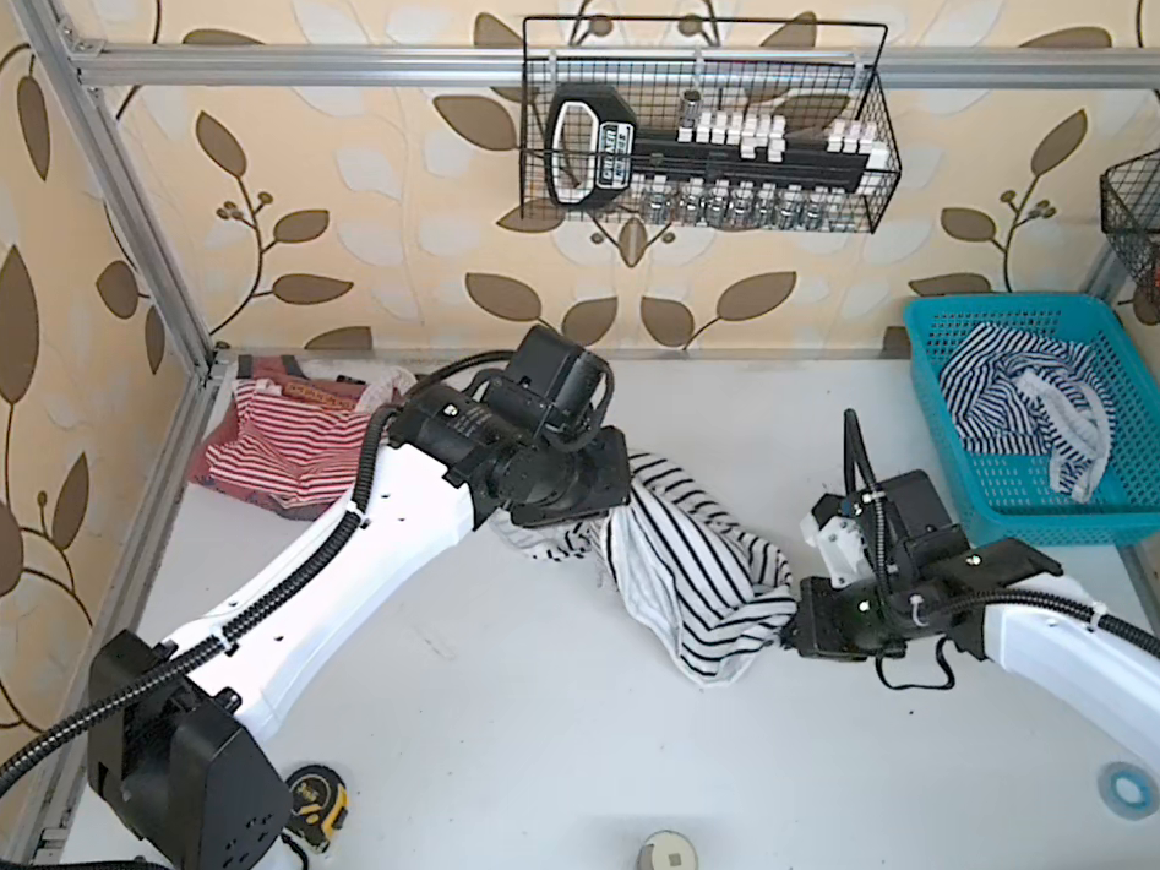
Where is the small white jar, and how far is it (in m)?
(668, 863), 0.722 m
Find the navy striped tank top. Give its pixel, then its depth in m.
(1007, 392), 1.138 m
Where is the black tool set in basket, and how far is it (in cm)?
(697, 162), 85.1 cm
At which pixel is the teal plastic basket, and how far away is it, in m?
(1057, 425), 1.094 m
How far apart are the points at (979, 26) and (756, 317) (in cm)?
42.7
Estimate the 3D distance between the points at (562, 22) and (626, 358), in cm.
46.8
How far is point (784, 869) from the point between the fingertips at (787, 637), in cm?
20.7
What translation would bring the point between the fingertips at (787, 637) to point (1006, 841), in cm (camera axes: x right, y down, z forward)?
23.0, 21.3, 3.9
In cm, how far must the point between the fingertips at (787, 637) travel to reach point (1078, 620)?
33.3
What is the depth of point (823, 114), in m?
0.959
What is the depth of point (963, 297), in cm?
116.8
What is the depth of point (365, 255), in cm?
113.7
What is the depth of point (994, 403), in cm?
113.7
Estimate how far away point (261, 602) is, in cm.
47.3
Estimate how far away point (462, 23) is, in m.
0.919
